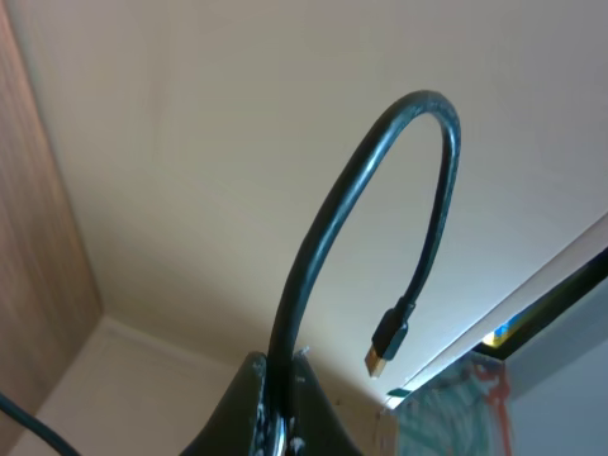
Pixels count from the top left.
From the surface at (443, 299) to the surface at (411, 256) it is 111 millimetres.
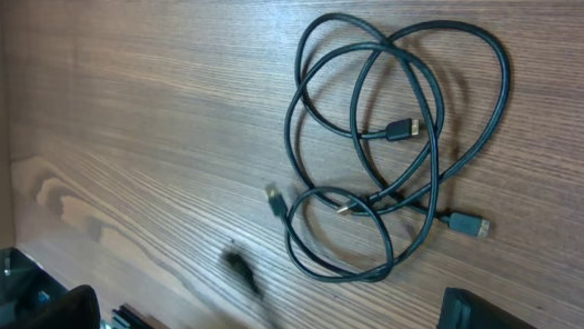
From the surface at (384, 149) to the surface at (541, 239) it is 128 millimetres.
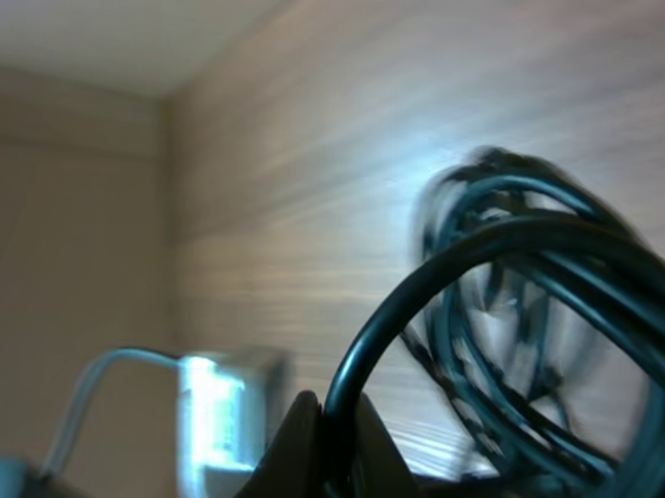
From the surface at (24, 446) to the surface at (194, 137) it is 552 millimetres.
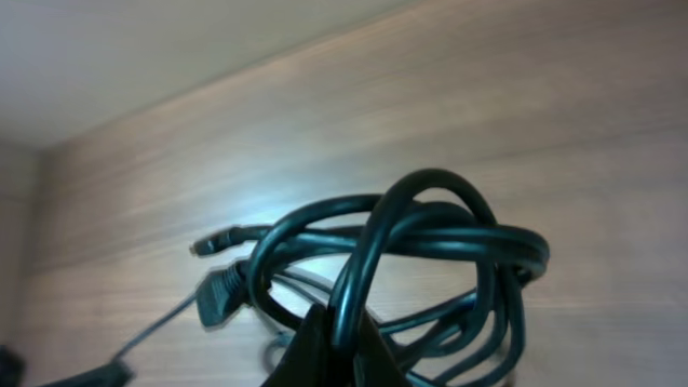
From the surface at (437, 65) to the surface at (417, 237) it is 382 millimetres.
